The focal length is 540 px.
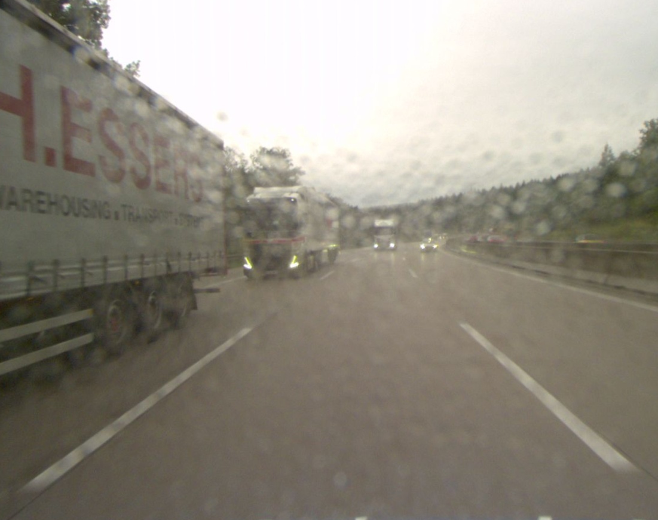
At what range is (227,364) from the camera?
758 centimetres

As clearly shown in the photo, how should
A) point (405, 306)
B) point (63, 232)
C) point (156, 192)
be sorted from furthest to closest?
point (405, 306) → point (156, 192) → point (63, 232)

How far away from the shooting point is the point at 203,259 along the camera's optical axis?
11247 millimetres

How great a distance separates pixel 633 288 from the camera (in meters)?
13.6

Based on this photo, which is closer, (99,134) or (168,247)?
(99,134)

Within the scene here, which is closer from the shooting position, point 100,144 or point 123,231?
point 100,144

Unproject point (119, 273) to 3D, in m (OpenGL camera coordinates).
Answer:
(-2.78, -0.17, -7.52)

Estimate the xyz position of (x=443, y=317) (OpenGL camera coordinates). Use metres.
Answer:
(2.41, -1.18, -11.24)

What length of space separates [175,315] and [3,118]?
5.04m

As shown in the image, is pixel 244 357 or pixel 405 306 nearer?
pixel 244 357

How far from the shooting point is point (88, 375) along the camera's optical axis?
736 centimetres

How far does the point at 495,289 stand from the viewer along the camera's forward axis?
16.2 m

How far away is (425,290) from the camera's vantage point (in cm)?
1688

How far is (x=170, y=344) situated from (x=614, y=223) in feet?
261

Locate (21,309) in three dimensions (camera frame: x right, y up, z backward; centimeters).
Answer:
(-294, -47, -546)

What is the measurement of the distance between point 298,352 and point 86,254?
3.25 m

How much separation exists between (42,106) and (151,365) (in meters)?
3.65

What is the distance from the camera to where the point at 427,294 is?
1565cm

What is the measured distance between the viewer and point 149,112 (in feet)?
28.5

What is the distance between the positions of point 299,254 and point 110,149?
15117 millimetres

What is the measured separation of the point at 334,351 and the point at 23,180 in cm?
466

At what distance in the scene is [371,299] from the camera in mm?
14986

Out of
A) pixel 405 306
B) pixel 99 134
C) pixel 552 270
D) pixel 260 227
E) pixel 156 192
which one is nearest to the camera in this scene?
pixel 99 134
